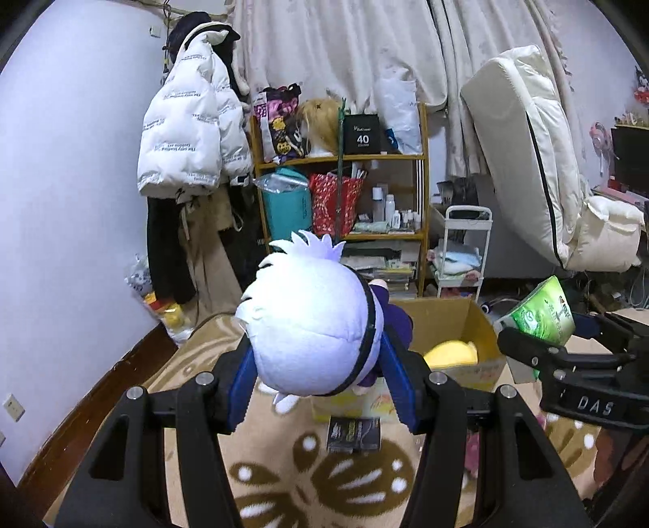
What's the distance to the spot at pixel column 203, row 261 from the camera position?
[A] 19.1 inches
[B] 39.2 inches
B
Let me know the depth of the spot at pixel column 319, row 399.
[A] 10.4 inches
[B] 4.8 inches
A
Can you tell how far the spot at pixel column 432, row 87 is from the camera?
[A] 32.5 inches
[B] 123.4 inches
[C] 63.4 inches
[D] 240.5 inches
A
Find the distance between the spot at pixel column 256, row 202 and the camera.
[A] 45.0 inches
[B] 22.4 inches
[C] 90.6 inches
A
